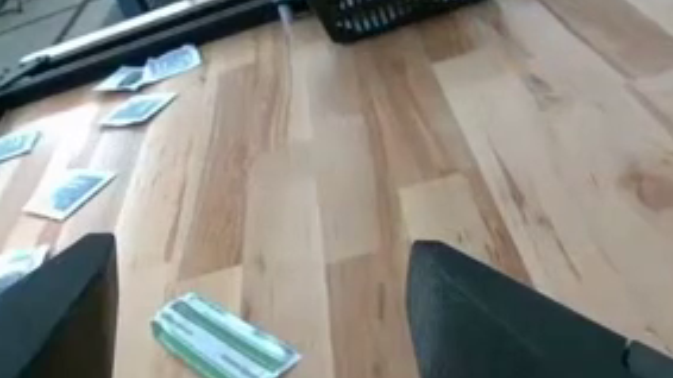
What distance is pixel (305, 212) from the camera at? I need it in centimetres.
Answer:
45 cm.
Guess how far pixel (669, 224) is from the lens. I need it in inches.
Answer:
14 in.
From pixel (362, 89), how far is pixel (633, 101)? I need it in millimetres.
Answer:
188 mm.
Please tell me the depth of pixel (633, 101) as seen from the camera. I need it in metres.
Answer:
0.46 m.
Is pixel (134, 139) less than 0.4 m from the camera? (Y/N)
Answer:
N.
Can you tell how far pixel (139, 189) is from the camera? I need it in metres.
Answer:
0.54 m.
